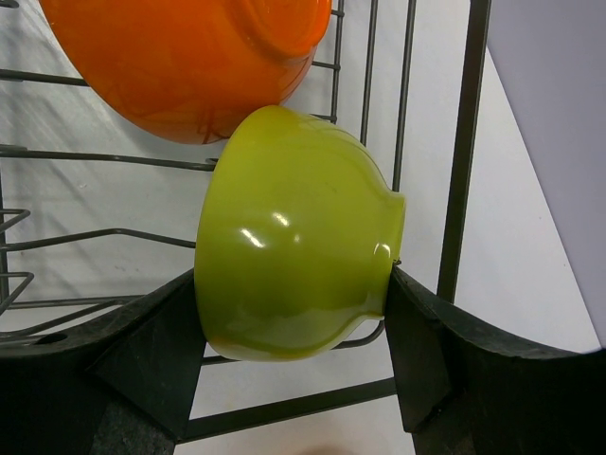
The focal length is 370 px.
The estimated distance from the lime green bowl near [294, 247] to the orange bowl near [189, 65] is 69 mm.
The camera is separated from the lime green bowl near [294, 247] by 115 mm.
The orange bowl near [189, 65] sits 122 mm from the camera.
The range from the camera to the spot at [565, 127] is 291 mm.
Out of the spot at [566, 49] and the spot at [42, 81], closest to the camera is the spot at [42, 81].
